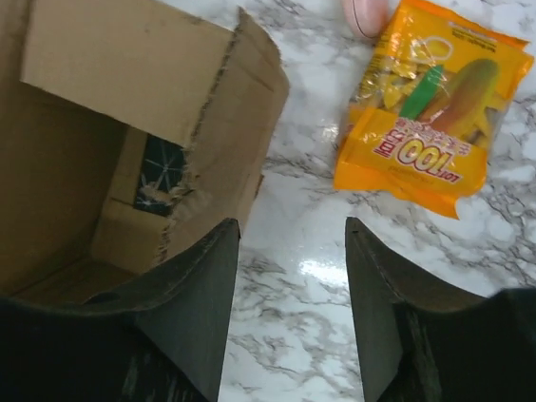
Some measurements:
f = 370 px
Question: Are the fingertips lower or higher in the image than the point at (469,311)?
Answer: Higher.

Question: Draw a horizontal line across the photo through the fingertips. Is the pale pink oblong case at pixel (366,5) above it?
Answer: Yes.

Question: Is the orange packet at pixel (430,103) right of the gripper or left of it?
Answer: Right.

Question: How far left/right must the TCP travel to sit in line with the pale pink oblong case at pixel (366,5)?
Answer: Right: 0.069 m.

